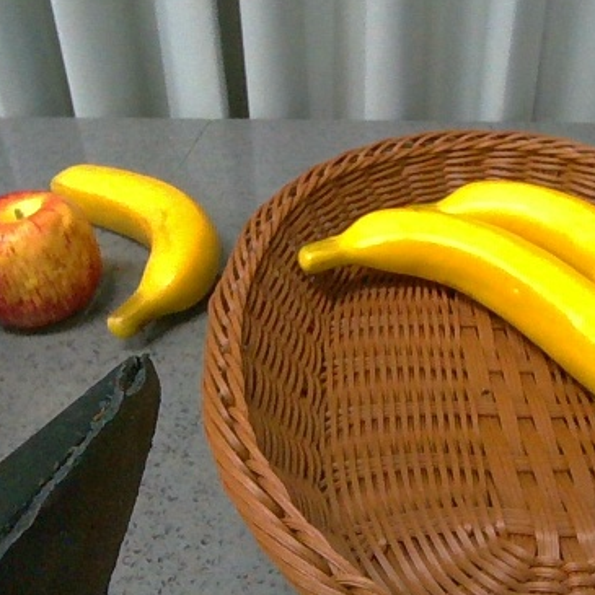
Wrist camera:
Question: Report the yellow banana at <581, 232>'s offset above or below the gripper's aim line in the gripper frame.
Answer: 111 mm down

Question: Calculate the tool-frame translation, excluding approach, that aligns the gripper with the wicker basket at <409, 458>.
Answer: 17 mm to the right; 152 mm down

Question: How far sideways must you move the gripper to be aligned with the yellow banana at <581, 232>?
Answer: 118 mm to the right

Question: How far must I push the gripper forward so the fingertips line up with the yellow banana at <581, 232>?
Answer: Approx. 227 mm

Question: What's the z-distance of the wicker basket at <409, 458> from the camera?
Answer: Approx. 271 mm

